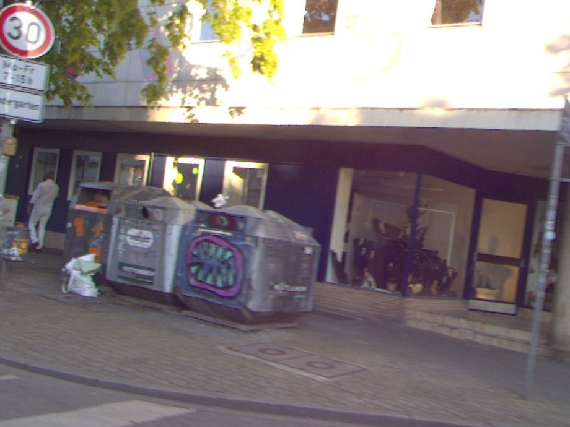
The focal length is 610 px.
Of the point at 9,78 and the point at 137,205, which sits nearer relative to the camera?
the point at 9,78

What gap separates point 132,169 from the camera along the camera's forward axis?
16460mm

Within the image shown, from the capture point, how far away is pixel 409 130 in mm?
9395

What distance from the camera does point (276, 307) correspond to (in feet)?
28.0

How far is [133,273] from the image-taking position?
950 centimetres

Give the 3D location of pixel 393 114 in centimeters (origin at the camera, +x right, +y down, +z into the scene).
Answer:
(168, -148, 938)

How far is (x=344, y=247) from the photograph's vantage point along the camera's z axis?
1266cm

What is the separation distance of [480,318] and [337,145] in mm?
4205

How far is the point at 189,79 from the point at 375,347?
331 inches

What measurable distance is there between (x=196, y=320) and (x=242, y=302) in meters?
1.02

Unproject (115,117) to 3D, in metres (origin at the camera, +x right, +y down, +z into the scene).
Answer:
(-3.51, -1.94, 13.49)

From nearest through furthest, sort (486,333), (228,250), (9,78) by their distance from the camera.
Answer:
1. (9,78)
2. (228,250)
3. (486,333)

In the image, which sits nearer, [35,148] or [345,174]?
[345,174]

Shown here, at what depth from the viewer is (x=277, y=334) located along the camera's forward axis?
27.9 feet

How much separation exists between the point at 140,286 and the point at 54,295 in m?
1.44

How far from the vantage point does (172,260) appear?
9140mm

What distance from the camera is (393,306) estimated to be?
10.8 m

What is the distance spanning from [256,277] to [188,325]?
46.2 inches

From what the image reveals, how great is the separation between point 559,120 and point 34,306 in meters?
7.51

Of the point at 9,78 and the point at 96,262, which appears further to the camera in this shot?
the point at 96,262

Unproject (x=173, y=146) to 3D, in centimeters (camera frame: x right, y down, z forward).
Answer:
(-255, -148, 1474)

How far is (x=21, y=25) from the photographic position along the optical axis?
758 cm

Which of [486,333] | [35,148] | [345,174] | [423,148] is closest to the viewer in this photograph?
[486,333]
